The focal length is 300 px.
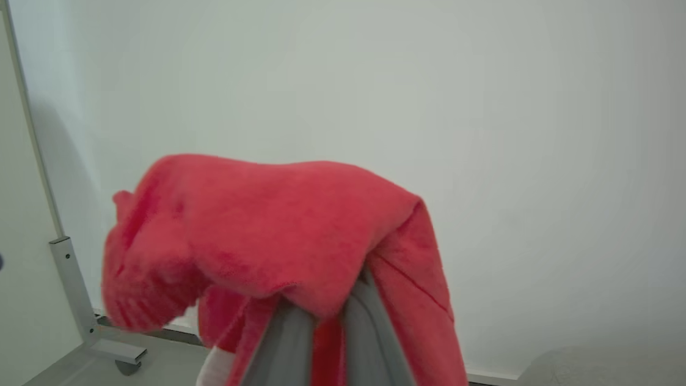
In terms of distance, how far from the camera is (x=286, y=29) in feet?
1.94

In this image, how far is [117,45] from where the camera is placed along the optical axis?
2.280 feet

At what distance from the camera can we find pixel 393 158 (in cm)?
59.7

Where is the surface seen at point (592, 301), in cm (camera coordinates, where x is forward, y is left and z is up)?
(55.7, -48.2, -20.9)

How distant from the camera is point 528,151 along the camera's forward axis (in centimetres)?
53.5

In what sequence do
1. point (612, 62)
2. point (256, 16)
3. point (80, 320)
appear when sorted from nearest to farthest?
point (612, 62) < point (256, 16) < point (80, 320)

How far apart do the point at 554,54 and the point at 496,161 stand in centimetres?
18.7

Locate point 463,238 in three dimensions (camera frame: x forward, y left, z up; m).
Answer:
(0.594, -0.239, -0.091)

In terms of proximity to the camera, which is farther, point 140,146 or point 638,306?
point 140,146

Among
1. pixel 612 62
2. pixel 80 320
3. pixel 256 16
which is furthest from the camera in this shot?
pixel 80 320

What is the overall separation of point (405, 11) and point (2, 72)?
2.734 feet

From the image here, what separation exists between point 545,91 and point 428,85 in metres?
0.19

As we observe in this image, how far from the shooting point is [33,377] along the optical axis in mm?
614

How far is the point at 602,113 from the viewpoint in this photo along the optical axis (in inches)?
19.50

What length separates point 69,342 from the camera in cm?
70.2

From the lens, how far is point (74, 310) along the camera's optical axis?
0.71 metres

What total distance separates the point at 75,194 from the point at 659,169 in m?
1.37

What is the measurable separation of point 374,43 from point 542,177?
386 millimetres

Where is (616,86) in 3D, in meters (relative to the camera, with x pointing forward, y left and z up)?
(0.483, -0.436, 0.170)

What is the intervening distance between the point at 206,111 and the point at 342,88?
12.57 inches

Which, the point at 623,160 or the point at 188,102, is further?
the point at 188,102

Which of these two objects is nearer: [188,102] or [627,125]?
[627,125]

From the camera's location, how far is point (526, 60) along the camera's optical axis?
50.7 centimetres
